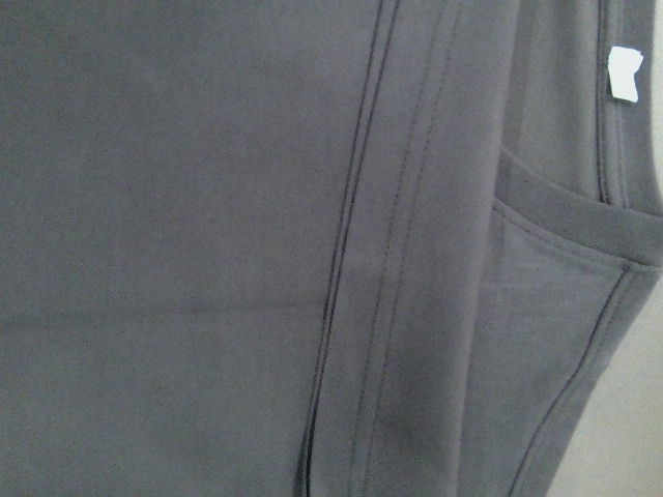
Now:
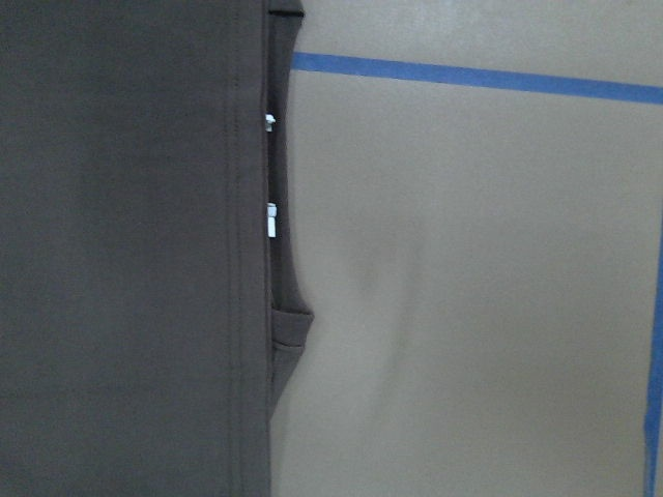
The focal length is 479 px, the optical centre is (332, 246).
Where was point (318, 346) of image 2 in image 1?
out of view
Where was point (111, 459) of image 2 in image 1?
[380, 432]
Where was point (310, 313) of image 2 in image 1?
out of view
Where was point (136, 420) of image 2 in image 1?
[422, 372]
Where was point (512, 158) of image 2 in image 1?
out of view
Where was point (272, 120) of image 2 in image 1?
out of view
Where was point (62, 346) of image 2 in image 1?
[317, 246]
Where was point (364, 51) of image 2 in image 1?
out of view
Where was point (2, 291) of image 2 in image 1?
[224, 146]
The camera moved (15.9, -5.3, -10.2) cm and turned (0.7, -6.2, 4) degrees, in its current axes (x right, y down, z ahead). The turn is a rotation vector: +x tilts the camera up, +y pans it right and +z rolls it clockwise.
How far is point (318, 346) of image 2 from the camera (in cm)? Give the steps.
Match in image 1: out of view, so can't triangulate
Depth ~ 26.8 cm
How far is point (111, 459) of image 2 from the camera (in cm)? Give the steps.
Match in image 1: (380, 432)
Lens distortion: small
Corrected for the turn = (380, 432) rotated by (-0.7, 6.2, -4) degrees = (447, 437)
Shift in x = 447 - 111 = 336 px
Pixels from centre = 447 - 332 = 115 px
Depth = (focal length * move right - pixels from centre * move ahead) / shift = (479 * 15.9 - 115 * (-10.2)) / 336 = (7616.1 - (-1173)) / 336 = 8789.1 / 336 = 26.2 cm
